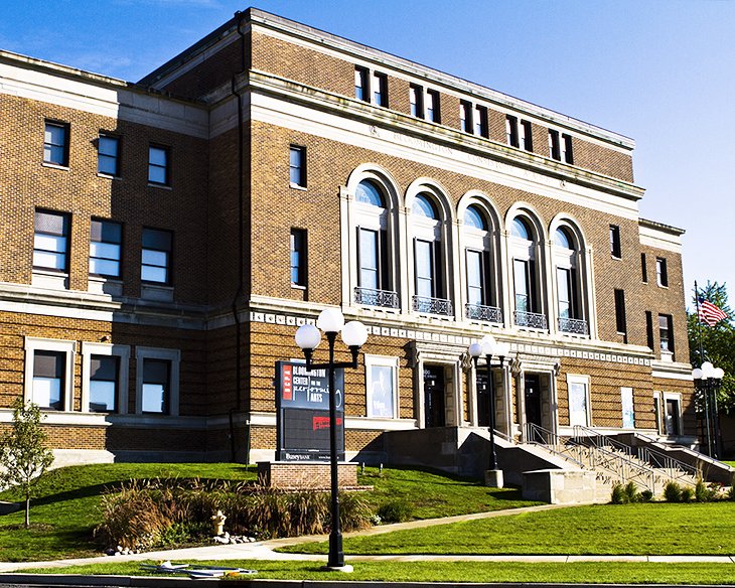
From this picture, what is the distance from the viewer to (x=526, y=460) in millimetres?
33781

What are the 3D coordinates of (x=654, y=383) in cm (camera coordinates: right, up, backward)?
(1594, -494, -5578)

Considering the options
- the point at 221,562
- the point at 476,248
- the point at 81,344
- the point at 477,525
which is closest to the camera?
the point at 221,562

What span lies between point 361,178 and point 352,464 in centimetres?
1410

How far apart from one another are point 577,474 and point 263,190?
14325 mm

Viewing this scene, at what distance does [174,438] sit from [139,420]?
147cm

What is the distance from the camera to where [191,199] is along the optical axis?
36750mm

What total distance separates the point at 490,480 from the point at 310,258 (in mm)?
10142

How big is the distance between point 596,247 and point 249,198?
1980 cm

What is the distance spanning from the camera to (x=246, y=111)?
35.7m

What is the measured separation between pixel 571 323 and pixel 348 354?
44.2 feet

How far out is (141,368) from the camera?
34.3m

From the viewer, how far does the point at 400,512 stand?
25391 millimetres

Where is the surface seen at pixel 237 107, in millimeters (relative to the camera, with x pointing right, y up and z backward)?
(-4691, 6720, -36188)

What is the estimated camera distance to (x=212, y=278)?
36.2m

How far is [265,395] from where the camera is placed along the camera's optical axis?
33.8 metres

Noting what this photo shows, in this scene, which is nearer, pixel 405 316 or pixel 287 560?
pixel 287 560

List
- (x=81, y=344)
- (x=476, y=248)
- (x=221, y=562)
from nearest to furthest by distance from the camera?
(x=221, y=562) → (x=81, y=344) → (x=476, y=248)

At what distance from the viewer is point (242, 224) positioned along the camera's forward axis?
35.2m

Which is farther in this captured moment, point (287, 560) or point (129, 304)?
point (129, 304)

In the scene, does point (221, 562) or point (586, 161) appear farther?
point (586, 161)

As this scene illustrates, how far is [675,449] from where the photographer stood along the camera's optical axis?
135 feet

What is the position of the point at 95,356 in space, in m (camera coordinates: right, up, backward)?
(-9.05, -2.09, -33.41)
